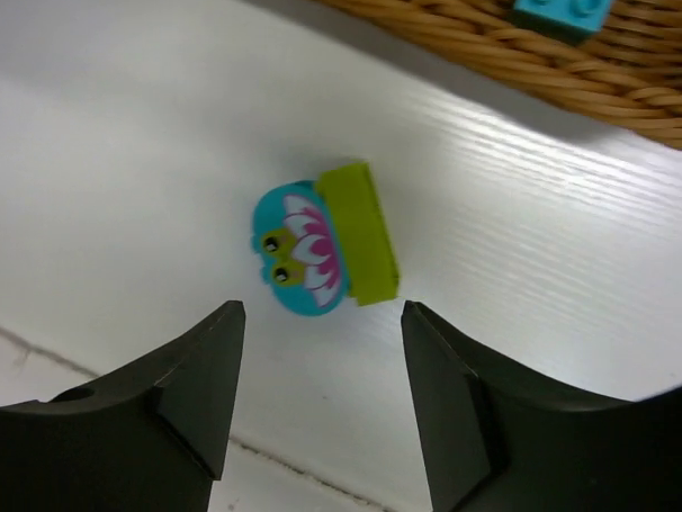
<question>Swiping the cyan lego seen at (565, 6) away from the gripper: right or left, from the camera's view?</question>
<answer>right</answer>
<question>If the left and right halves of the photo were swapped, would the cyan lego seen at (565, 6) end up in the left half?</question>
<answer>yes</answer>
